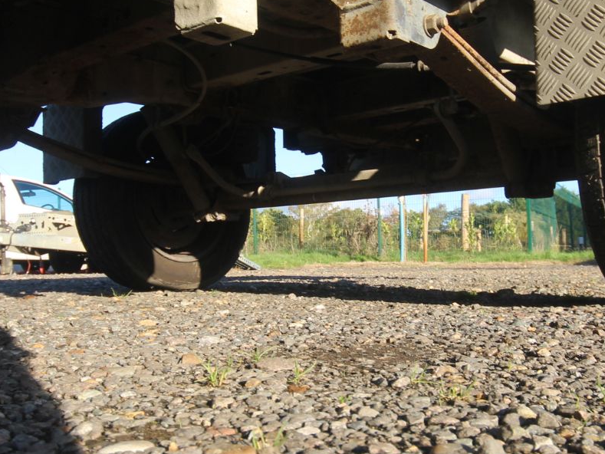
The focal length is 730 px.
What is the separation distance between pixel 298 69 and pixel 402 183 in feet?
2.75

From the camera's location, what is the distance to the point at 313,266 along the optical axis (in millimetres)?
14968

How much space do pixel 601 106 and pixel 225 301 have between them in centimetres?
205

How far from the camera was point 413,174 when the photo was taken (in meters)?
3.56

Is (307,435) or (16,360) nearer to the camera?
(307,435)

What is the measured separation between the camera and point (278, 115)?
12.9 ft

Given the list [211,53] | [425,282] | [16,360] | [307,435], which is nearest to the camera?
[307,435]

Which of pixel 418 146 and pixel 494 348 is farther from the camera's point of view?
pixel 418 146

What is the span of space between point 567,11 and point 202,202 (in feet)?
7.18

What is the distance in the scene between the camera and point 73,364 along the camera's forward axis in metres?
2.15

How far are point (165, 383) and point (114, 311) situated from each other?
5.01 ft

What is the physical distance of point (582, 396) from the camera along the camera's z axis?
1616 millimetres

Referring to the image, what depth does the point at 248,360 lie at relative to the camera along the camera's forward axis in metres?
2.15

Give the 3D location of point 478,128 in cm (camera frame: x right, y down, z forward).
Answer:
(85, -47, 350)

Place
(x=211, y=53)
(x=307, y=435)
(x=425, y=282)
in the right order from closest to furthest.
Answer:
1. (x=307, y=435)
2. (x=211, y=53)
3. (x=425, y=282)

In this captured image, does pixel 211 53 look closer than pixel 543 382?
No

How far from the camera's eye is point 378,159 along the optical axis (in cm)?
446

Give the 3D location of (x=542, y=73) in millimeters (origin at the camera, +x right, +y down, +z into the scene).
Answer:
(867, -552, 2601)

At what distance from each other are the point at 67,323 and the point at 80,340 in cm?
42

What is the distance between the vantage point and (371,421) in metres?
1.50

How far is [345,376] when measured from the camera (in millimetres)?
1925

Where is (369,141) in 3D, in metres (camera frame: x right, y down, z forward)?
(0.39, -0.49, 4.18)

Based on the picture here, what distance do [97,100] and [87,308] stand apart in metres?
0.97
